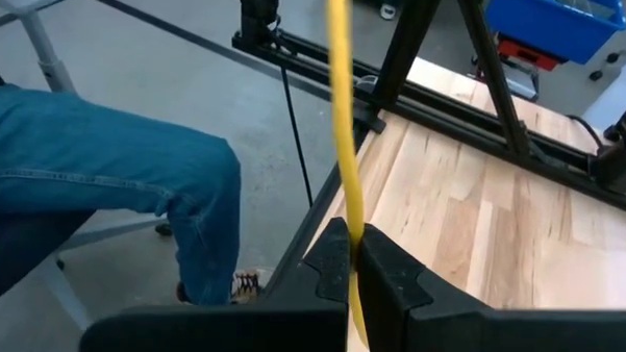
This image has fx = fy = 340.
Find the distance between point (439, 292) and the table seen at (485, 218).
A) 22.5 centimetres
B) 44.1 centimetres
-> B
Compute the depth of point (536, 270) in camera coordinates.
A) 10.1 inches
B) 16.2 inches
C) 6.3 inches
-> B
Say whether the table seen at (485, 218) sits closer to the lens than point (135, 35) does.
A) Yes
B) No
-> A
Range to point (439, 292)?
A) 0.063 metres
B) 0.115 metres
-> A
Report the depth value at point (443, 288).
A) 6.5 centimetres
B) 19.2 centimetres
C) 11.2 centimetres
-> A
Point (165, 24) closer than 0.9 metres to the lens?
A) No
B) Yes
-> A
